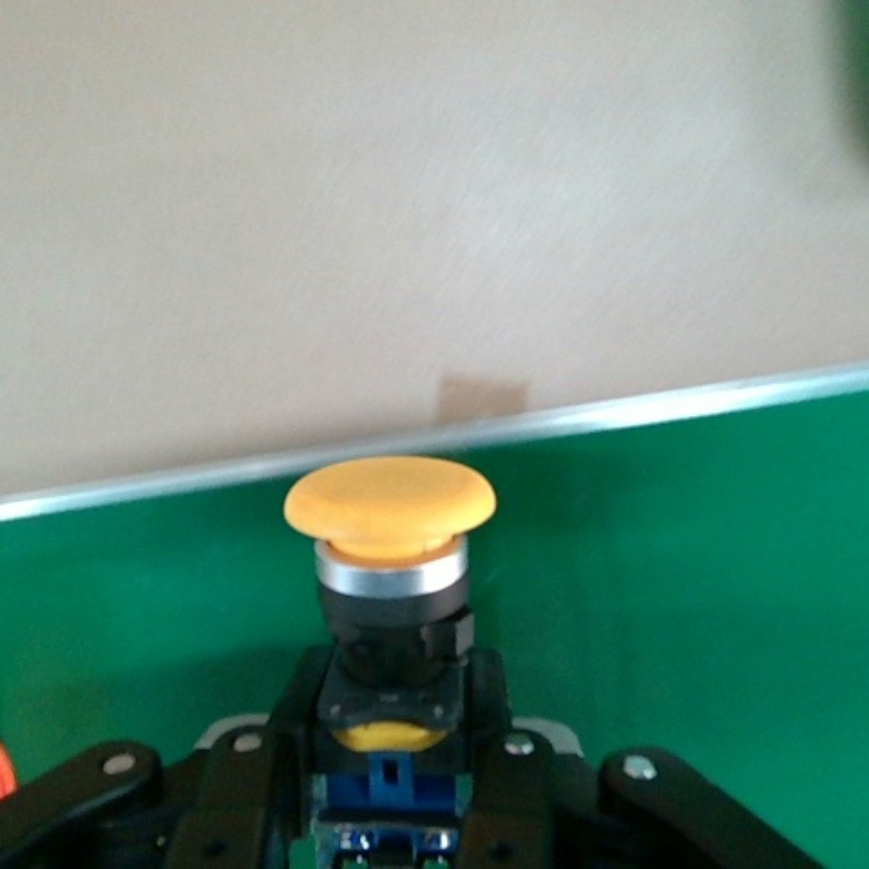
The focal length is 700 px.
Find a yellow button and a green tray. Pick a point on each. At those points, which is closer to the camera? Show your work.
Yellow button: pixel (397, 507), depth ≈ 12.7 cm
Green tray: pixel (775, 592), depth ≈ 16.2 cm
Compare the depths: 12.7 < 16.2
Closer: yellow button
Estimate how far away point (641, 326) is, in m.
0.23
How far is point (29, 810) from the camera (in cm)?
9.9
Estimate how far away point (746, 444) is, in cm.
15.8
